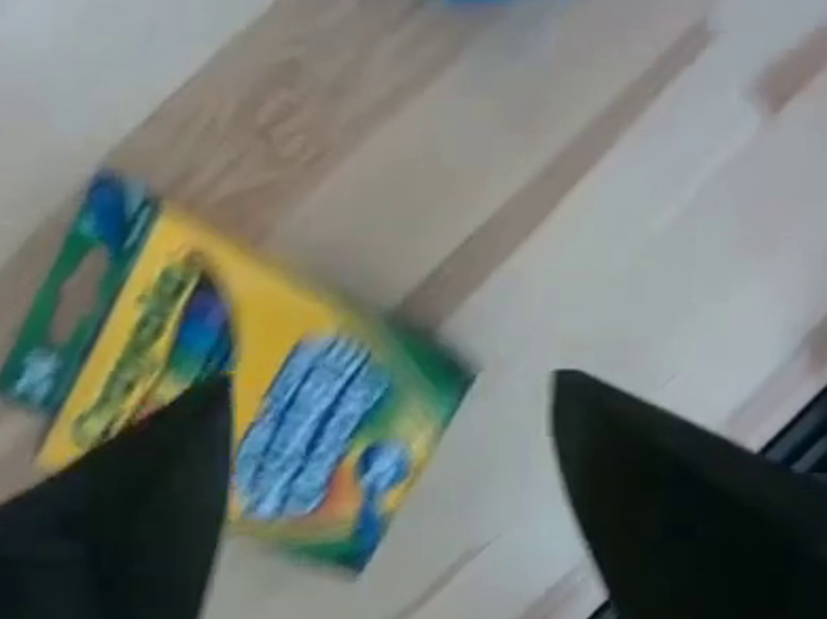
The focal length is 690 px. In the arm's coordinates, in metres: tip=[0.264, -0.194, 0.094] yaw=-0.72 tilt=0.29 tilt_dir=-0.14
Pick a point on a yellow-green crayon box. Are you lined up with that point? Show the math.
Yellow-green crayon box: at (348, 386)
Where the gripper would land: (298, 305)
Offset right in the image ≈ 0.013 m
Offset up in the image ≈ -0.024 m
Image right, in the arm's axes = (cos(yaw), sin(yaw)) = (cos(-0.72), sin(-0.72)) = (0.752, -0.659)
Image up, in the arm's axes = (-sin(yaw), cos(yaw)) = (0.659, 0.752)
Move = offset right × image right + offset up × image up = 0.013 × (0.752, -0.659) + (-0.024) × (0.659, 0.752) = (-0.006, -0.027) m
Target = tip + move = (0.264, -0.194) + (-0.006, -0.027) = (0.258, -0.221) m
Length of the move = √((-0.006)² + (-0.027)²) = 0.028 m
Lined up (within 0.02 m)? 0.028 ≥ 0.02, so no
